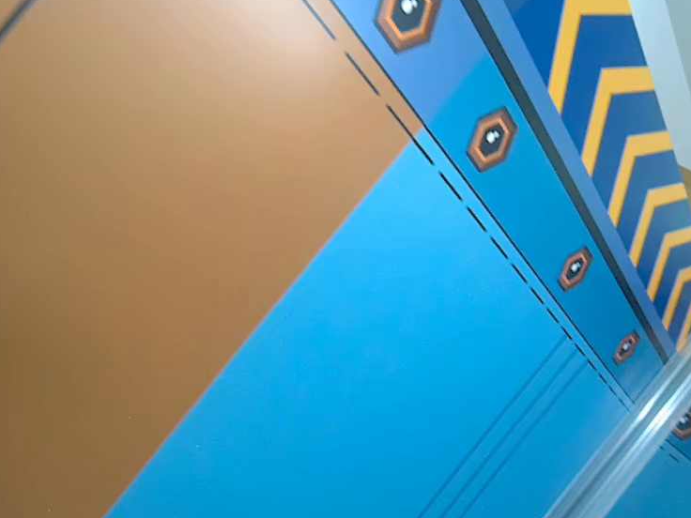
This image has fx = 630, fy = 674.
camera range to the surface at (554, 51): 17.6 inches.
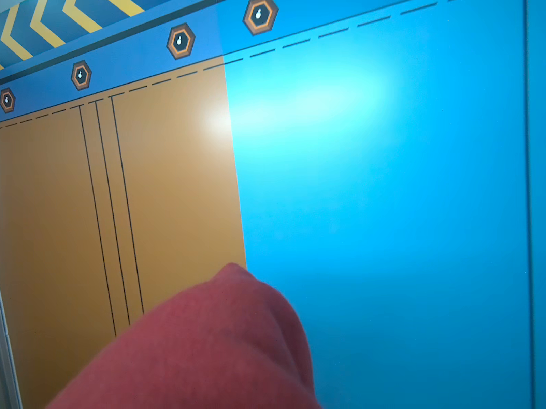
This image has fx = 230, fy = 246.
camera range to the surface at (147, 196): 14.1 inches.
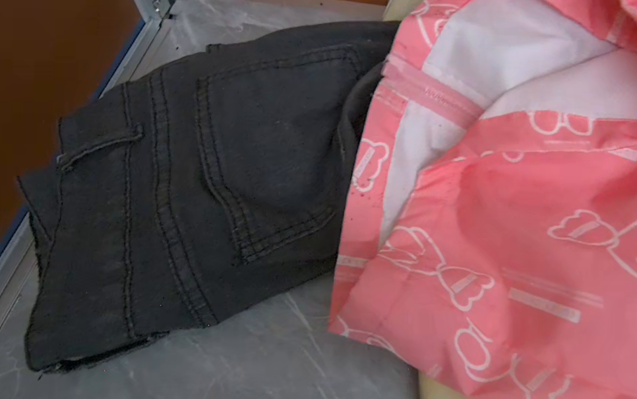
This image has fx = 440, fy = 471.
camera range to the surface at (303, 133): 11.4 inches.
